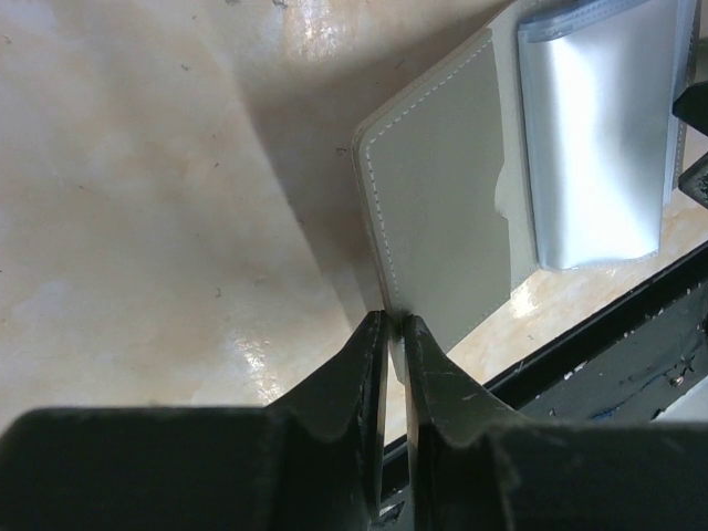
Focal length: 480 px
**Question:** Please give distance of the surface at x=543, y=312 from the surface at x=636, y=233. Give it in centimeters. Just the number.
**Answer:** 6.2

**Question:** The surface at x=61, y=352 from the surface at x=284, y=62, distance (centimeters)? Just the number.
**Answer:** 9.2

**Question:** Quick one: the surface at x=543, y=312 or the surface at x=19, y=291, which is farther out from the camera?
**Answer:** surface at x=543, y=312

